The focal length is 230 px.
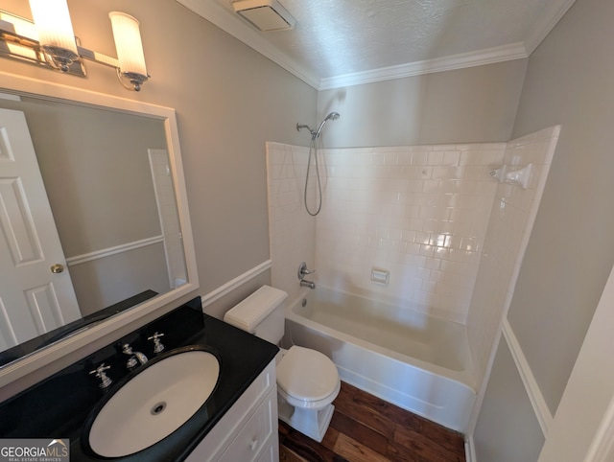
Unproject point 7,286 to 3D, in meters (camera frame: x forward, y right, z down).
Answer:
(0.68, -0.90, 0.17)

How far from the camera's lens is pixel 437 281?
1.98 metres

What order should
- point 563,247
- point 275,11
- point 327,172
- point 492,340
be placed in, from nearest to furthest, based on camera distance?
point 563,247
point 275,11
point 492,340
point 327,172

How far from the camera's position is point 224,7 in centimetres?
109

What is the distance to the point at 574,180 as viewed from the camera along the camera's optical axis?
80cm

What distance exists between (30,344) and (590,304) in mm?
1681

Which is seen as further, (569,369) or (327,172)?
(327,172)

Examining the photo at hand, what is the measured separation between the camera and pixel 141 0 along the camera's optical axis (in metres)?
0.84

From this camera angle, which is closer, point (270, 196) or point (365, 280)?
point (270, 196)

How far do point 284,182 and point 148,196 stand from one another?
97 centimetres

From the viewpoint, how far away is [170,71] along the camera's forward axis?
967mm

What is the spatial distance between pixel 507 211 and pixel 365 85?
143cm

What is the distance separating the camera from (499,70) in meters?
1.52

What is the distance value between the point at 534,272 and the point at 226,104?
5.51 feet

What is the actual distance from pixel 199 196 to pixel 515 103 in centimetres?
211

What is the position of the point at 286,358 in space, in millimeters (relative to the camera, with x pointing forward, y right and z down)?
(1506, -137, 852)

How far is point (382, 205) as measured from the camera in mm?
2076

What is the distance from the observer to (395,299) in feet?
7.18

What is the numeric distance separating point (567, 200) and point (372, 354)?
4.51 ft

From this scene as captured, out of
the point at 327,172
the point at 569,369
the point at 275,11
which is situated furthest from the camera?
the point at 327,172

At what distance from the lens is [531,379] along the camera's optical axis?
0.86 meters

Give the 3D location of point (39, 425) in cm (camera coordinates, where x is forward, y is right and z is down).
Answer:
(70, -83, 60)
